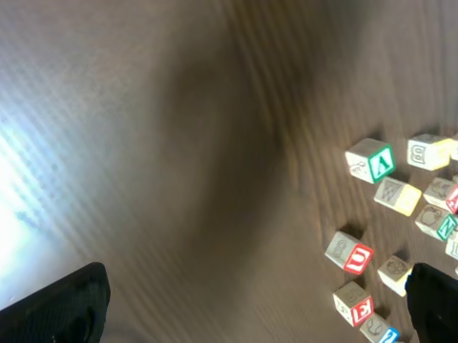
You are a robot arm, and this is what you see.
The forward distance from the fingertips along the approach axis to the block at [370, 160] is 19 cm.
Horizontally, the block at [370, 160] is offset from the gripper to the right.
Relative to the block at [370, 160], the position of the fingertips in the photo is lower.
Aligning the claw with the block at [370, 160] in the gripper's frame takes 11 cm to the right and 4 cm down.
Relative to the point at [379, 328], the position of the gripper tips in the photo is higher.
